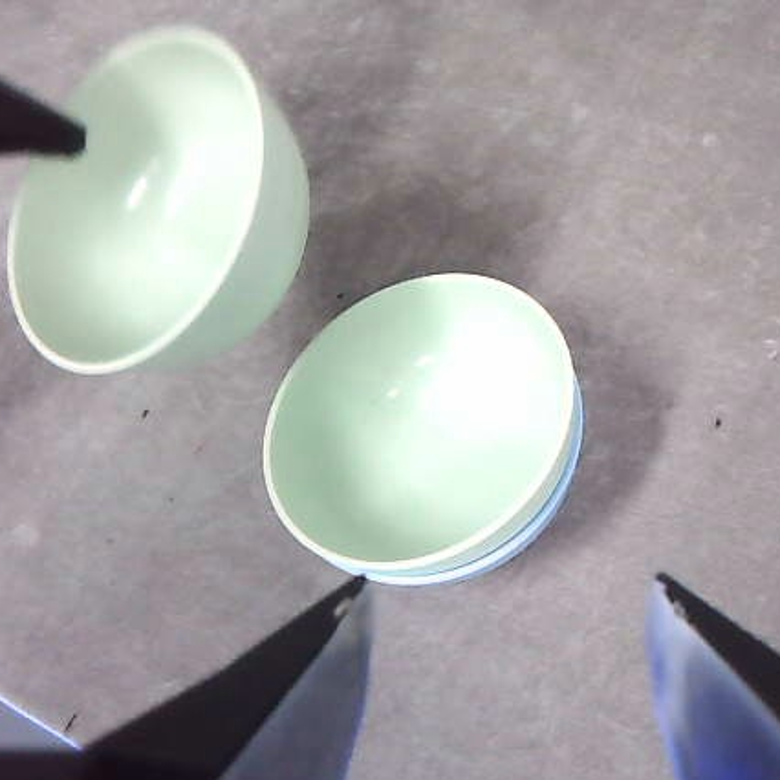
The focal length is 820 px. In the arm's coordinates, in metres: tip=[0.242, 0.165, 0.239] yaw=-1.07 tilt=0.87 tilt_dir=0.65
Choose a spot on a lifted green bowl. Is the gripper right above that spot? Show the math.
Lifted green bowl: pixel (151, 193)
Spot straight below the gripper: (601, 765)
Error right in the image ≈ -0.191 m
Error up in the image ≈ 0.237 m
Image right, in the arm's axes = (cos(yaw), sin(yaw)) = (cos(-1.07), sin(-1.07)) = (0.480, -0.877)
Image up, in the arm's axes = (-sin(yaw), cos(yaw)) = (0.877, 0.480)
Move = error right × image right + error up × image up = -0.191 × (0.480, -0.877) + 0.237 × (0.877, 0.480) = (0.116, 0.281) m
Goal = tip + move = (0.242, 0.165) + (0.116, 0.281) = (0.358, 0.446) m
Length of the move = √(0.116² + 0.281²) = 0.304 m
Lined up (within 0.02 m)? 0.304 ≥ 0.02, so no
